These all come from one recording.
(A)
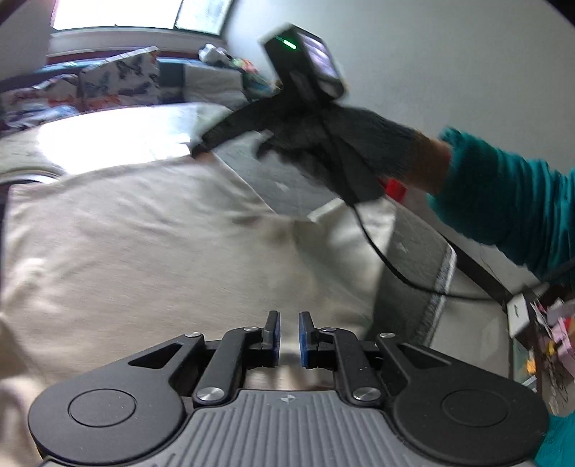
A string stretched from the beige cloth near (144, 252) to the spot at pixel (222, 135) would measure 134 mm.
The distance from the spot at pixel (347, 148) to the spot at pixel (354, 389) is 203 mm.
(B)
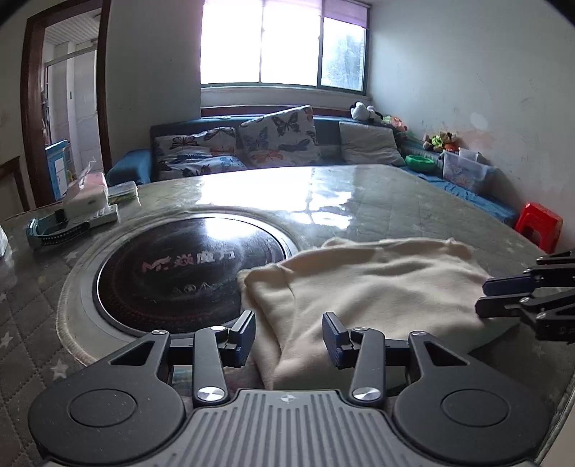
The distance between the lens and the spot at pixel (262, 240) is 351 mm.
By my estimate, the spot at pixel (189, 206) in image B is 446 mm from the camera.
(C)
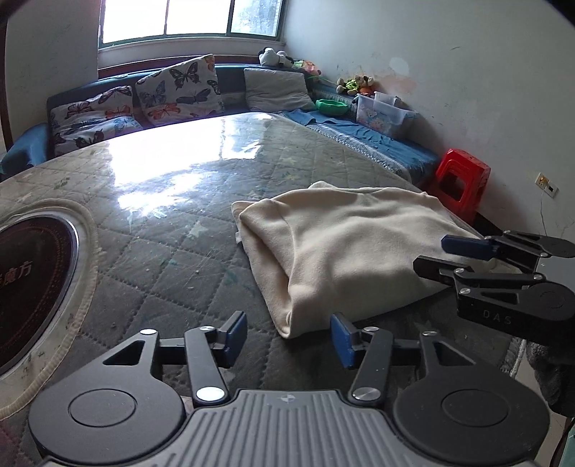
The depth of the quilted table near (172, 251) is 227 mm.
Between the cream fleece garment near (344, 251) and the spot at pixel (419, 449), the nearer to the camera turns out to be the spot at pixel (419, 449).
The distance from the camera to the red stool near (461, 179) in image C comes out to 1461 mm.
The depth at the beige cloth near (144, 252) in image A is 203 mm.
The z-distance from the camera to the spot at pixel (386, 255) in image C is 218 mm.
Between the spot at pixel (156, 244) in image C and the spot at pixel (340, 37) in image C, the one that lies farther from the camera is the spot at pixel (340, 37) in image C.
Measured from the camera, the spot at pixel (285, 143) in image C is 481 mm away.
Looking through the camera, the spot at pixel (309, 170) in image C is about 403 mm away.
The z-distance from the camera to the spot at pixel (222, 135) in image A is 242 mm.
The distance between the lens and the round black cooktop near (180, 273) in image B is 291 mm.
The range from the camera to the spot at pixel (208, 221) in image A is 261 mm.
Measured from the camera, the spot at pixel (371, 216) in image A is 405 mm away.
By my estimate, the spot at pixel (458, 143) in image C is 1592 mm from the camera.
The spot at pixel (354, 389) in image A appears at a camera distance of 62 mm.
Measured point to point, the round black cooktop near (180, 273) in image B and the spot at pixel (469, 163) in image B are 2223 mm apart.
